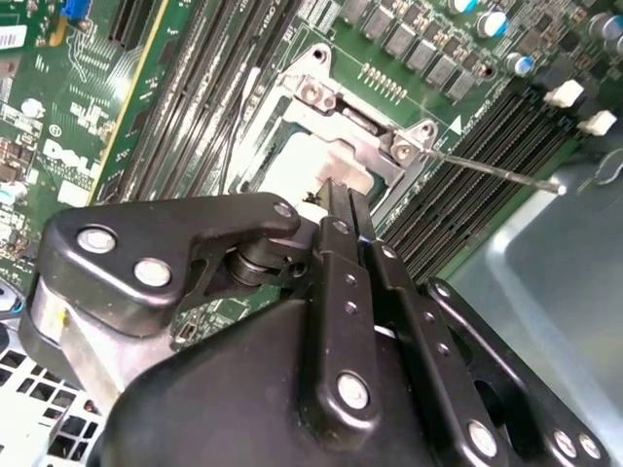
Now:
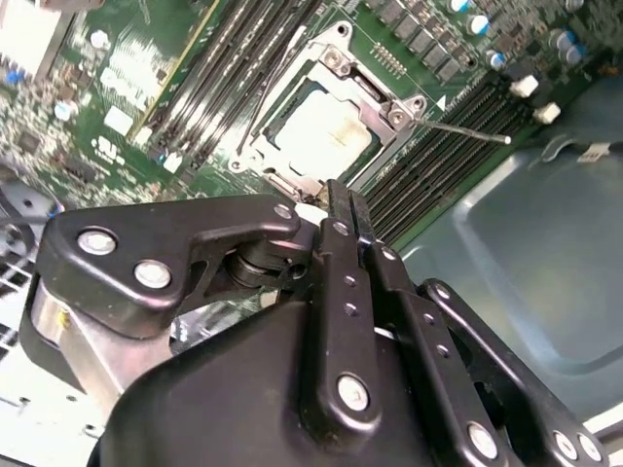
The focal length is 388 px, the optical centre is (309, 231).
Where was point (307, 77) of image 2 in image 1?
[283, 118]
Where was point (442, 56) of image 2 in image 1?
[450, 70]
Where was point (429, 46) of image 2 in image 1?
[432, 59]
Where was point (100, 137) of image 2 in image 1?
hidden
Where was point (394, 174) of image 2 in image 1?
[408, 217]
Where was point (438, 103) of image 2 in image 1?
[452, 126]
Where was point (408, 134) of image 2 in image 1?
[419, 168]
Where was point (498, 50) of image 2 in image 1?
[523, 51]
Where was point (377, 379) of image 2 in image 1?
on the gripper
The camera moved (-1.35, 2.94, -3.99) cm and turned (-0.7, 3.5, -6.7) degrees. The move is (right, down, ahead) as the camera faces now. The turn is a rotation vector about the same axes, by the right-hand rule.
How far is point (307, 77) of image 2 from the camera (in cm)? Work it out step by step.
In image 1: (283, 118)
Lens distortion: small
Corrected for the turn = (283, 118) rotated by (0.7, -3.5, 6.7) degrees = (273, 109)
Shift in x = 273 - 307 = -34 px
Pixels from centre = 273 - 309 = -36 px
Depth = (focal length * move right - pixels from centre * move ahead) / shift = (388 * (-1.35) - (-36) * (-3.99)) / (-34) = (-523.8 - 143.64) / (-34) = -667.44 / (-34) = 19.6 cm
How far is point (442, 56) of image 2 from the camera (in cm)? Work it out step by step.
In image 1: (450, 70)
Lens distortion: small
Corrected for the turn = (450, 70) rotated by (0.7, -3.5, 6.7) degrees = (442, 84)
Shift in y = 84 - 56 = 28 px
Pixels from centre = 84 - 231 = -147 px
Depth = (focal length * move down - pixels from centre * move ahead) / shift = (388 * 2.94 - (-147) * (-3.99)) / 28 = (1140.72 - 586.53) / 28 = 554.19 / 28 = 19.8 cm
